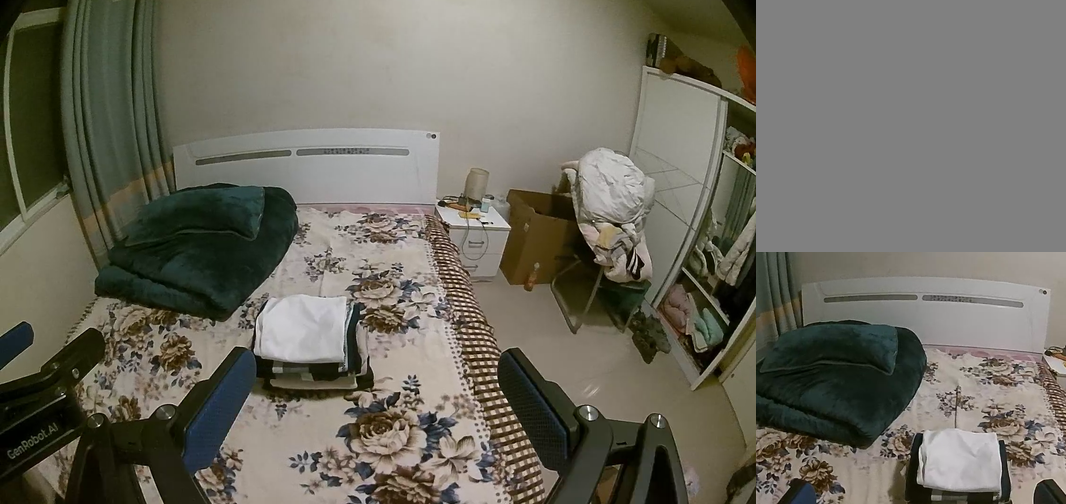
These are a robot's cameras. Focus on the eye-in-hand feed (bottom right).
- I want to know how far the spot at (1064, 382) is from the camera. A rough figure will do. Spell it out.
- One hundred fifty-five centimetres.
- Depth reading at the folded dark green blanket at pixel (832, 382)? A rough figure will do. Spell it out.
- One hundred ten centimetres.
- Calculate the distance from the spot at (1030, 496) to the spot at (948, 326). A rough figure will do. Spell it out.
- One hundred thirty-three centimetres.
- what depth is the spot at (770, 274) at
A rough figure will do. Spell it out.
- One hundred fifty-nine centimetres.
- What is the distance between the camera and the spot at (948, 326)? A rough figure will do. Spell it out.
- One hundred eighty-three centimetres.
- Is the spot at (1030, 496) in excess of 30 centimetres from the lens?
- Yes.
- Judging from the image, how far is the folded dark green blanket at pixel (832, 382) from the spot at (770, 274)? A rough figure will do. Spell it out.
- One hundred fourteen centimetres.
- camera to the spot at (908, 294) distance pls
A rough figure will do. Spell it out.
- One hundred seventy-nine centimetres.
